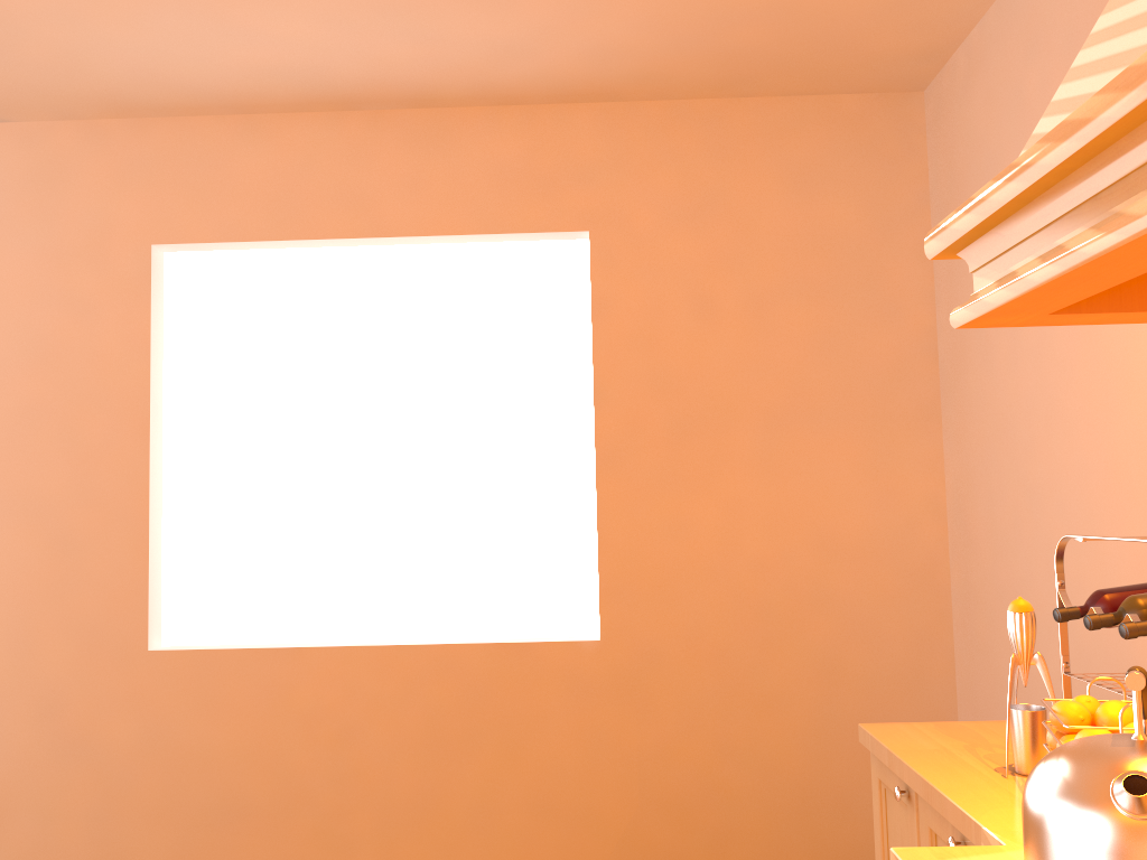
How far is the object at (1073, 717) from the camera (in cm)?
146.1
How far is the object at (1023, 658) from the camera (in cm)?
165.5
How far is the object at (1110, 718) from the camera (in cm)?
142.9
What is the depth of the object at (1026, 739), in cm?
163.4
